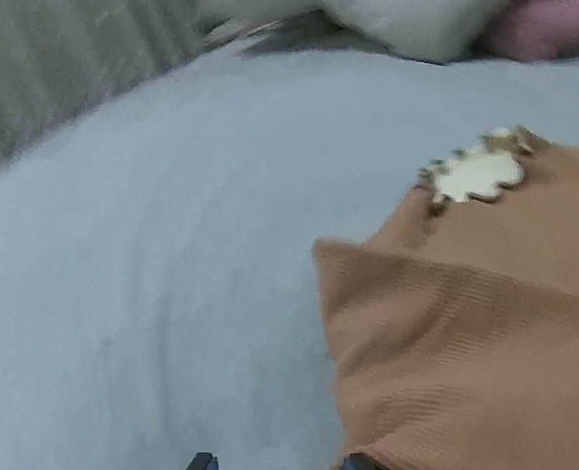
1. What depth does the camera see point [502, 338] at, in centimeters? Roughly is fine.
The distance between the lens and point [502, 338] is 20 centimeters.
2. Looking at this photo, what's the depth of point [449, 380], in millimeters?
The z-distance from the camera to point [449, 380] is 184 millimeters.
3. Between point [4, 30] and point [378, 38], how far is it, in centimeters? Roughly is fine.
The vector from point [378, 38] to point [4, 30] has a length of 185 centimeters.
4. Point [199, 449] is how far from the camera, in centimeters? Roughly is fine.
In this image, the depth of point [199, 449] is roughly 22 centimeters.
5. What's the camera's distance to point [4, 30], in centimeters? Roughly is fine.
Point [4, 30] sits 187 centimeters from the camera.
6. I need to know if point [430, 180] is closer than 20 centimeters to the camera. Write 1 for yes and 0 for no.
0
